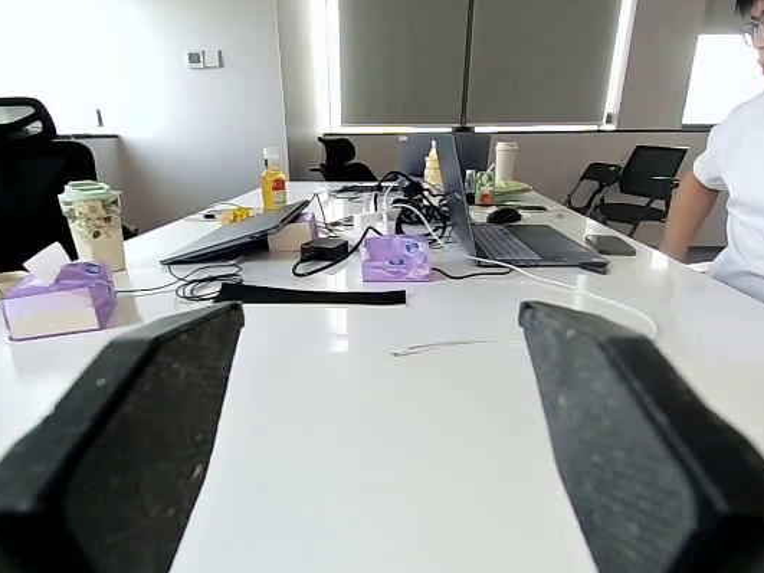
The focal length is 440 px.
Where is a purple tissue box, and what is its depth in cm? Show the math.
Location: (75, 303)
Opposite edges: (54, 278), (63, 333)
Apparent size = sqrt((63 - 54)**2 + (333 - 278)**2) = 56 px
Actual size ~ 6.8 cm
Distance from the camera = focal length * actual size / apparent size = 440 * 6.8 / 56 = 53.4 cm
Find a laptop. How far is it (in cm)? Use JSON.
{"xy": [518, 245], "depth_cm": 90.6}
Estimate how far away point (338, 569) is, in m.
0.25
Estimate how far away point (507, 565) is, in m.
0.26
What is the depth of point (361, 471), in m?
0.32
